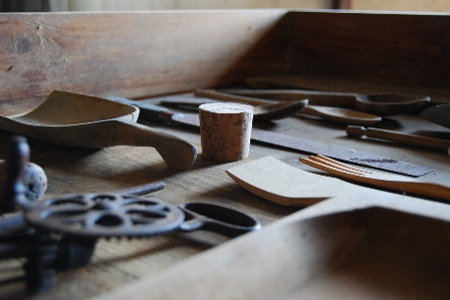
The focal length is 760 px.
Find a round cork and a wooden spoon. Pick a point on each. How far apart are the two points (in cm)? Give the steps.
Round cork: pixel (225, 130), depth: about 60.2 cm
Wooden spoon: pixel (342, 99), depth: about 81.8 cm
Offset in the image plane: about 13.2 cm
Depth offset = 81.8 - 60.2 = 21.6 cm
Straight-line distance = sqrt(offset in the image plane^2 + depth offset^2) = sqrt(13.2^2 + 21.6^2) = 25.3 cm
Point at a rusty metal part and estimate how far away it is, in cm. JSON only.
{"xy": [103, 216], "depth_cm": 41.4}
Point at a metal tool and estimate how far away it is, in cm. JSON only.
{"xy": [292, 142], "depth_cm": 66.0}
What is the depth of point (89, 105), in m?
0.68
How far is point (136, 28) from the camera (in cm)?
83.3
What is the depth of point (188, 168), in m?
0.59
